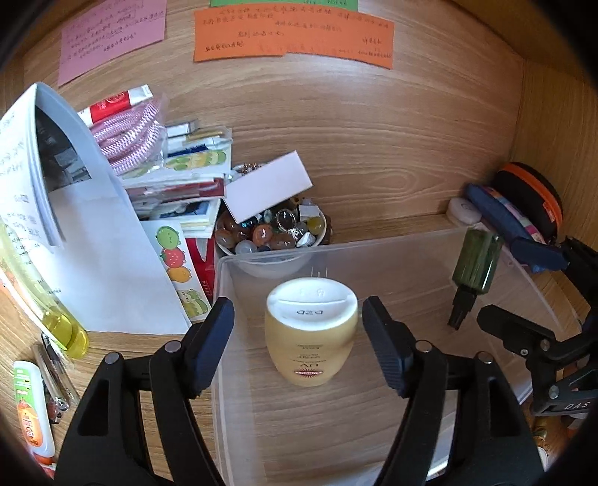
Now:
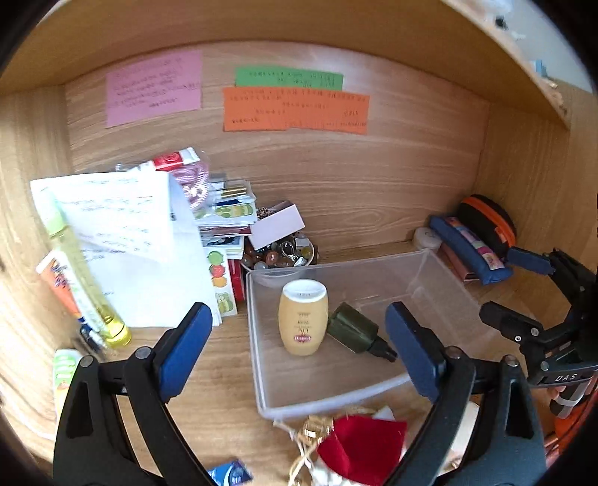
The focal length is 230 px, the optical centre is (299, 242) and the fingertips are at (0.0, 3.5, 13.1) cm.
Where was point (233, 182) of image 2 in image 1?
[207, 129]
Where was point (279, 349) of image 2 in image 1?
[271, 374]
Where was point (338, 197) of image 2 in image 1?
[357, 151]
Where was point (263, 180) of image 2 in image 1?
[252, 126]
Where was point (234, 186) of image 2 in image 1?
[206, 130]
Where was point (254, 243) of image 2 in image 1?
[234, 213]
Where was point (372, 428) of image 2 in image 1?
out of view
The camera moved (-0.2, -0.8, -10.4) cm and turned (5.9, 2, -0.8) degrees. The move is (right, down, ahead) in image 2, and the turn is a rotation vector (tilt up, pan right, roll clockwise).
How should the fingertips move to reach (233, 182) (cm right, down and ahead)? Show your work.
In image 1: (207, 129)
Lens distortion: too large to triangulate
Depth by eye ≈ 30.0 cm
Right of the camera ≈ -9.2 cm
Down from the camera ≈ -8.3 cm
From the fingertips = (right, down, depth) - fingertips = (-9.2, -8.3, 30.0) - (0.0, 3.5, 13.1) = (-9.2, -11.8, 16.9) cm
Between the fingers? no
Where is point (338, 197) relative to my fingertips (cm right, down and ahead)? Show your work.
In image 1: (357, 151)
Lens distortion: too large to triangulate
Depth by eye ≈ 36.8 cm
Right of the camera ≈ 6.4 cm
Down from the camera ≈ -7.4 cm
From the fingertips = (right, down, depth) - fingertips = (6.4, -7.4, 36.8) - (0.0, 3.5, 13.1) = (6.4, -10.9, 23.7) cm
Between the fingers? no
